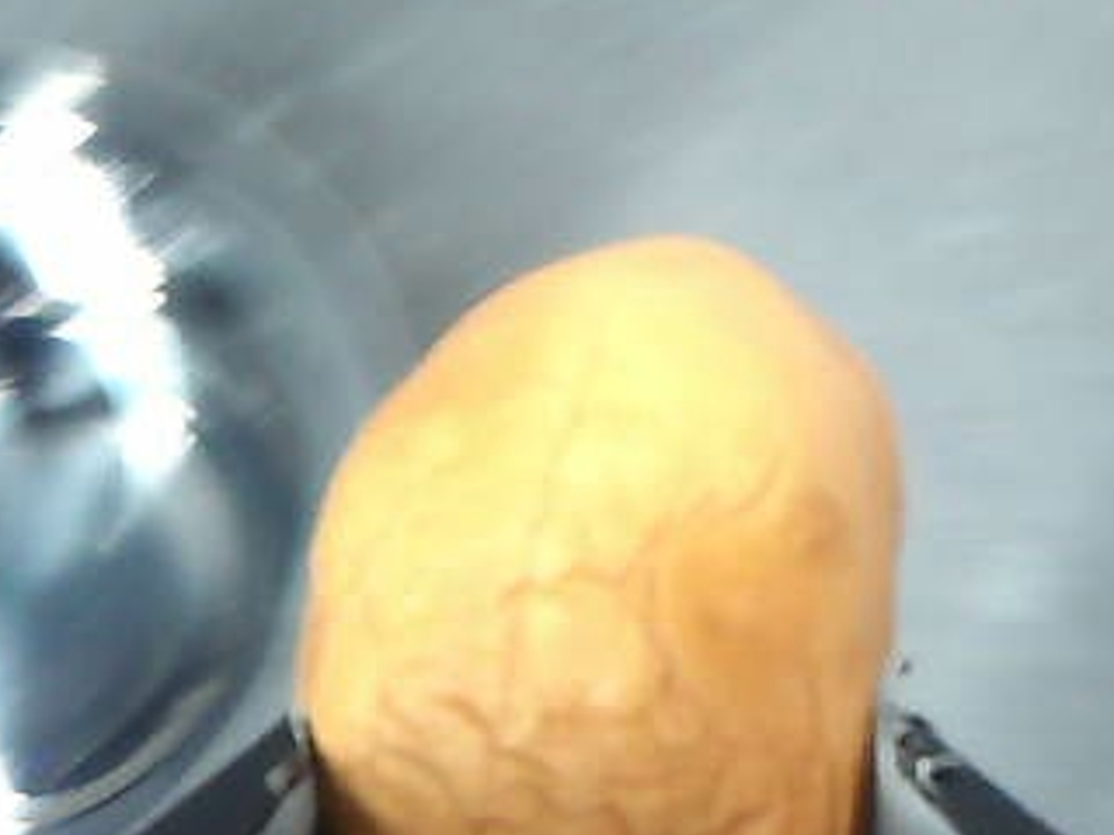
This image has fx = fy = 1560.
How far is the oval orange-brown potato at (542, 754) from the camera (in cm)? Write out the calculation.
True span: about 4.1 cm
Endpoints: (316, 736), (864, 780)
Span in pixels = sqrt((864 - 316)^2 + (780 - 736)^2) = 550 px
Distance from the camera = focal length * true span / span in pixels = 1560 * 4.1 / 550 = 11.6 cm
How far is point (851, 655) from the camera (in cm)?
11.9
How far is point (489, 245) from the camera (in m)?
0.559
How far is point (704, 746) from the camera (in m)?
0.109
